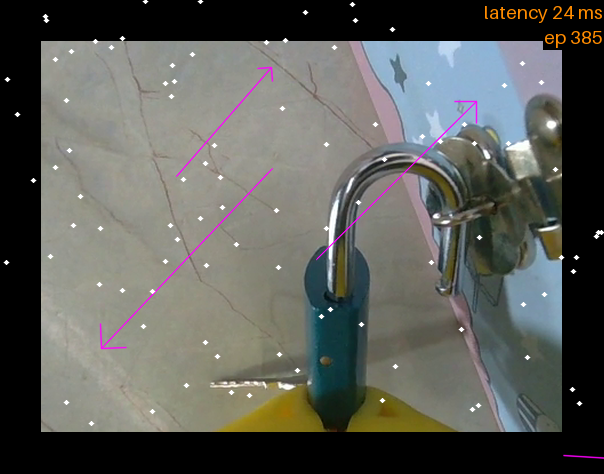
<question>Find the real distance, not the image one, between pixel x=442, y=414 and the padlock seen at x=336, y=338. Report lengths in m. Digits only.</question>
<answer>0.056</answer>
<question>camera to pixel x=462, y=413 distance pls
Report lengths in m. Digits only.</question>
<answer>0.111</answer>
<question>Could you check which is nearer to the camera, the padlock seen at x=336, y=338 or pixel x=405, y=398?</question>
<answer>padlock seen at x=336, y=338</answer>
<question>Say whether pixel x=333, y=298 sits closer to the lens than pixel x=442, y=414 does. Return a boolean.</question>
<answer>true</answer>
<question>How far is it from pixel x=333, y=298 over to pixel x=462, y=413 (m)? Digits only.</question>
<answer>0.063</answer>
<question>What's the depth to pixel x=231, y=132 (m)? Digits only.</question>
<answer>0.106</answer>
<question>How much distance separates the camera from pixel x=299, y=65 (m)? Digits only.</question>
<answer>0.106</answer>
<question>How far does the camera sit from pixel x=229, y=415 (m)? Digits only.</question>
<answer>0.108</answer>
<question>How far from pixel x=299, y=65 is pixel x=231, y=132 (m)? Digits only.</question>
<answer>0.022</answer>
